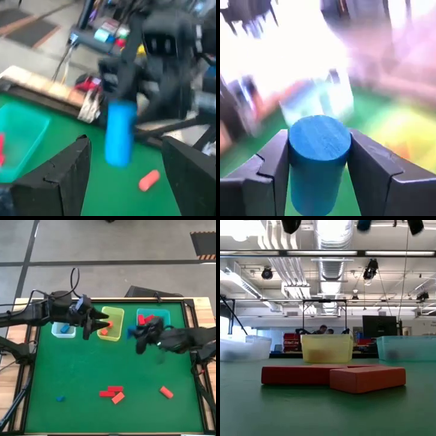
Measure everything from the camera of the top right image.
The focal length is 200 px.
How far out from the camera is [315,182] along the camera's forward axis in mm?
92

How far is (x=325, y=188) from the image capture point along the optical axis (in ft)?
0.32

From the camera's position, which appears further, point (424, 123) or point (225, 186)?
point (424, 123)

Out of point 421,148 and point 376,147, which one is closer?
point 376,147

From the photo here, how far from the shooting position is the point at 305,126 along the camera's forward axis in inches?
3.78

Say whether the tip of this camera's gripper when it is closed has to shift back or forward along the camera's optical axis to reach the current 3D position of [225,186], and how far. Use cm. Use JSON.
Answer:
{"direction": "back", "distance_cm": 7.8}

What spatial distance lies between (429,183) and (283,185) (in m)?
0.05

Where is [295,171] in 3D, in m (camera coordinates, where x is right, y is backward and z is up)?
(-0.016, -0.093, -0.031)

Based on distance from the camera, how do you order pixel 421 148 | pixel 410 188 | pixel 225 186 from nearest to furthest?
pixel 225 186 < pixel 410 188 < pixel 421 148

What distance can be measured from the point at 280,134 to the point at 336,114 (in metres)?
0.49

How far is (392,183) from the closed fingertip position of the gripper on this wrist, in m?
0.05

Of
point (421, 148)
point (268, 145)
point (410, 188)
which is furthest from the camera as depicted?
point (421, 148)

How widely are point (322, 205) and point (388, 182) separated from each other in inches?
2.15

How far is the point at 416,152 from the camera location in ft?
1.39

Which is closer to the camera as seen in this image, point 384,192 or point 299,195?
point 384,192

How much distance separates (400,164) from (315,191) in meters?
0.05

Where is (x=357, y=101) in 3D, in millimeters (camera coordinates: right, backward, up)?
(84, -595, 19)

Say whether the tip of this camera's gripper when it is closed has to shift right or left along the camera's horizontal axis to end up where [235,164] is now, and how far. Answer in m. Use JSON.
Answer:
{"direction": "left", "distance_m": 0.273}

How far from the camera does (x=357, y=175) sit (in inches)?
3.53

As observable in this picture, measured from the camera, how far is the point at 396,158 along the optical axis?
7.5 centimetres

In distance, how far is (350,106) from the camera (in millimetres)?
588

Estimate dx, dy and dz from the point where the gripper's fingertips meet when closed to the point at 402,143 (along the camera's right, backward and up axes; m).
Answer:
(0.163, -0.337, -0.061)

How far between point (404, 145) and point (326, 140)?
39.2 cm

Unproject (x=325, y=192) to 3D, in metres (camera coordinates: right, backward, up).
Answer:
(-0.001, -0.100, -0.043)

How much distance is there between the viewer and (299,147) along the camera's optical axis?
86 mm

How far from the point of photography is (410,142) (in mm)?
444
